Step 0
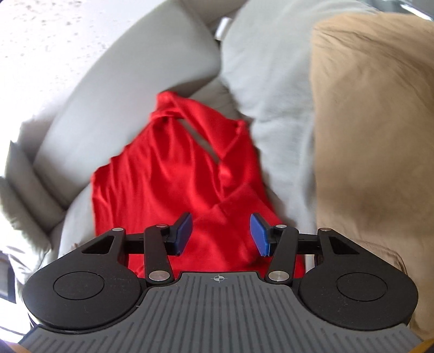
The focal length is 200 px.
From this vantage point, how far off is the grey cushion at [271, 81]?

21.1 cm

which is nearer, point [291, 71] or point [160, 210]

point [291, 71]

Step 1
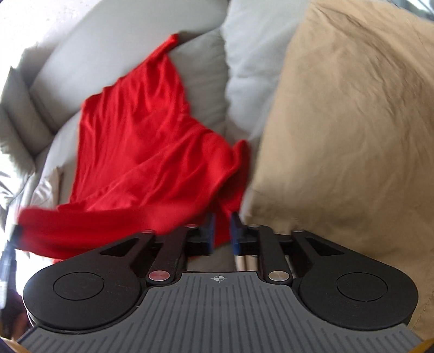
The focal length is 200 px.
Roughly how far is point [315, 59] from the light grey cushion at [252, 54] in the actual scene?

14.4 cm

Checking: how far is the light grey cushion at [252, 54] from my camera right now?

25.0 cm

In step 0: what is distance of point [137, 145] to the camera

43.5 cm

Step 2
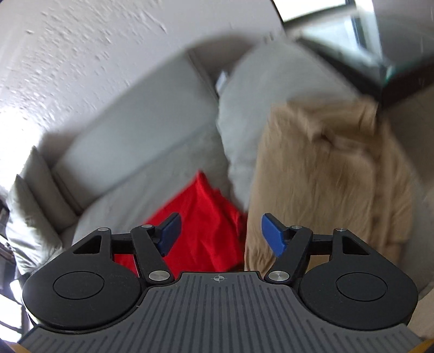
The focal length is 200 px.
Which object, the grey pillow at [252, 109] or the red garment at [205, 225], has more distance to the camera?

the grey pillow

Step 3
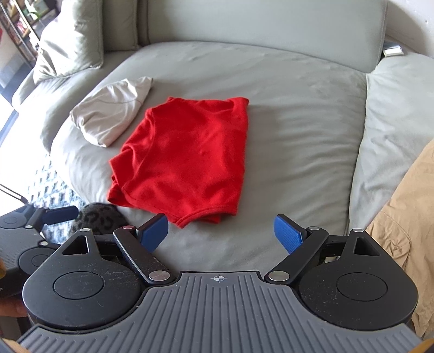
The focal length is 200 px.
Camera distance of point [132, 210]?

31.8 cm

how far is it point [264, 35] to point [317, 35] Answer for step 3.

16.4 cm

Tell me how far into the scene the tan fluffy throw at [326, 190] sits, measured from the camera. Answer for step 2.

19.9 cm

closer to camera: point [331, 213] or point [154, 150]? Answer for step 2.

point [331, 213]

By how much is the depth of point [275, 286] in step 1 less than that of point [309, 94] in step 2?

28.0 cm

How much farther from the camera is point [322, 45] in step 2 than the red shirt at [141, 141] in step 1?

16.6 cm

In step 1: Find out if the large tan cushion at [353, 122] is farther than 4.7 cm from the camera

yep

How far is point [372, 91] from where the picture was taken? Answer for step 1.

9.5 cm

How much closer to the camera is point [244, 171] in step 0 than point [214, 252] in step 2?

9.9 cm

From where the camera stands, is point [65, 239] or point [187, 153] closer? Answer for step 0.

point [187, 153]

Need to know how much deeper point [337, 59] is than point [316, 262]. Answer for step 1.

5.5 cm

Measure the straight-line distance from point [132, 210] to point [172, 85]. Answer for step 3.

33.0 cm

